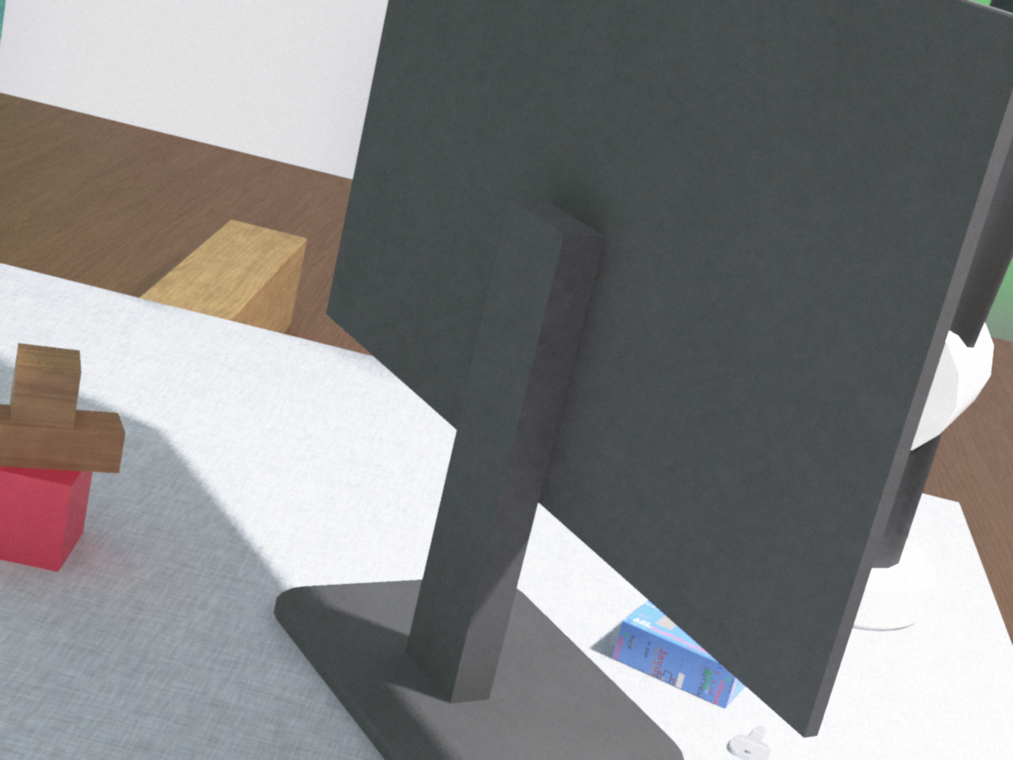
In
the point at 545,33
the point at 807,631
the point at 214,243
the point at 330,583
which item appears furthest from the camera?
the point at 214,243

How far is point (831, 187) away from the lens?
0.73 meters

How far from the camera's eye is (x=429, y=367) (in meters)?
1.02

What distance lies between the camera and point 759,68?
77.3 centimetres

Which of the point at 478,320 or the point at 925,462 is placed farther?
the point at 925,462

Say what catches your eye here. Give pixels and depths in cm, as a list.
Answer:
- cube [46, 386]: 98.1 cm

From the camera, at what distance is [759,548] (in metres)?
0.77

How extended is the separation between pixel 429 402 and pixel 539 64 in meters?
0.21

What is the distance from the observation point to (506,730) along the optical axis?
92.9 cm

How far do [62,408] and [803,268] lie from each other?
1.498 feet

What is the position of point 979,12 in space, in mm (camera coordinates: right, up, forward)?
(182, 141, 665)

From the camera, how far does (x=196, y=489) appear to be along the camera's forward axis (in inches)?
45.25

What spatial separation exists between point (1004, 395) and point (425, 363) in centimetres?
389.6

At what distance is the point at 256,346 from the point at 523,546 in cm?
56.5

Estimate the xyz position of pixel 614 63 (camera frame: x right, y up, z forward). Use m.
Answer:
(0.054, 0.158, 0.867)

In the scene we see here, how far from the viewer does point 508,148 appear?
3.114ft

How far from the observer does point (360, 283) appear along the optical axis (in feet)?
3.59

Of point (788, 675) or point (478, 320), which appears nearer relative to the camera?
point (788, 675)
